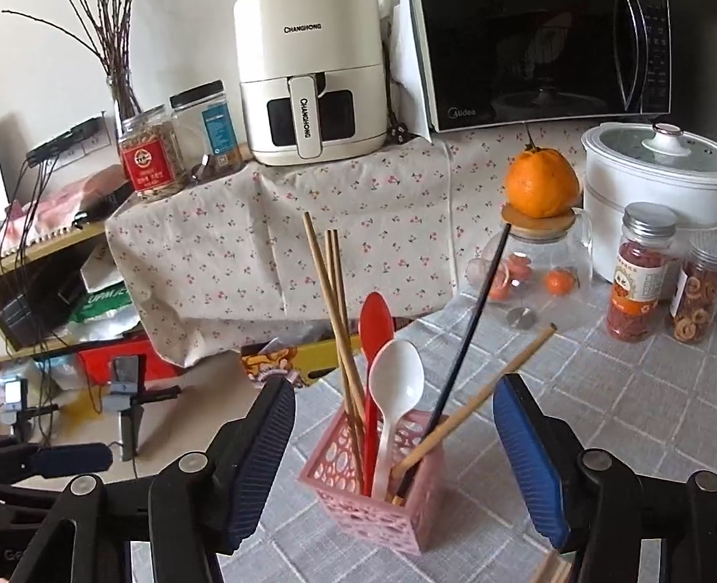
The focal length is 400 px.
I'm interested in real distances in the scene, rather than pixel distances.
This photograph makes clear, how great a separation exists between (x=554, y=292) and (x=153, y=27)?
920 mm

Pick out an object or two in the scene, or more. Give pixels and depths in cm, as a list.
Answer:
- white spoon (397, 394): 25.2 cm
- red spoon (372, 342): 24.8 cm
- pink perforated utensil holder (376, 488): 25.9 cm
- black chopstick (469, 335): 23.4 cm
- white cooker (662, 173): 31.9 cm
- orange (545, 187): 35.2 cm

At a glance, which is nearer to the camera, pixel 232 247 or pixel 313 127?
pixel 313 127

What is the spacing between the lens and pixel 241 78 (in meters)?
0.556

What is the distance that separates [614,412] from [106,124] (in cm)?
107.4

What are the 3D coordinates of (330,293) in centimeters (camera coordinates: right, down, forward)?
(-1.8, 0.1, 26.4)

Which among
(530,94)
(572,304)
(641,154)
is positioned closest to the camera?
(641,154)

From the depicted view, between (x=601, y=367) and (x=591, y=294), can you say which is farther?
(x=591, y=294)

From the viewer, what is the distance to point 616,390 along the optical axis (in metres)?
0.333

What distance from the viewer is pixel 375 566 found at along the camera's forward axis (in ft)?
0.848

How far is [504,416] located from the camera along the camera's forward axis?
10.6cm

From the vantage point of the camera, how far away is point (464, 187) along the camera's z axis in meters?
0.613

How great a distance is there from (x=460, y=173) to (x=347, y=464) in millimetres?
469

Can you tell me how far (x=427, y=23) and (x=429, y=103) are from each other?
11.9 centimetres

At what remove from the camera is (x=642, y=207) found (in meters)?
0.327

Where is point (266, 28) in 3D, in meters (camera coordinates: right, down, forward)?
(-0.141, -0.374, 0.481)

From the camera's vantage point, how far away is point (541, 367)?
384 millimetres

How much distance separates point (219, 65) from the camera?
2.376 feet
